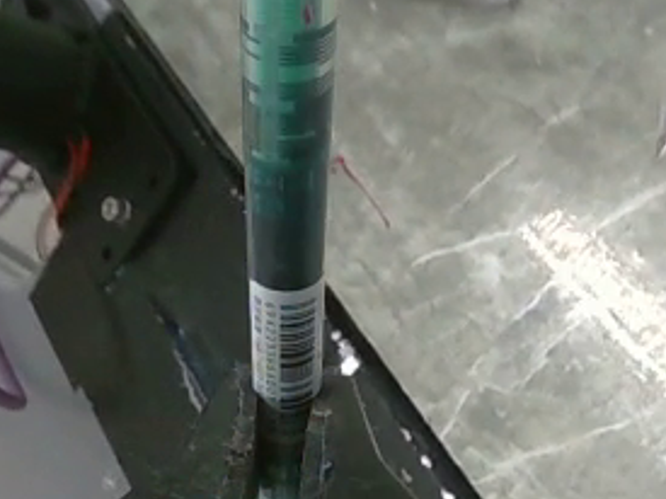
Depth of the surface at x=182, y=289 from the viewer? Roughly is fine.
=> Roughly 38 centimetres.
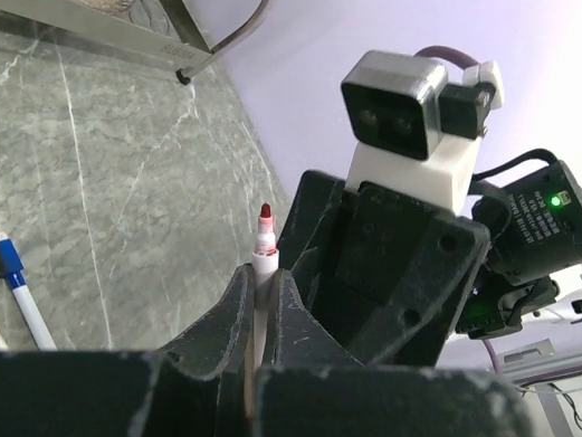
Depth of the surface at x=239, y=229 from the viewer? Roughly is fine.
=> Roughly 59 centimetres.
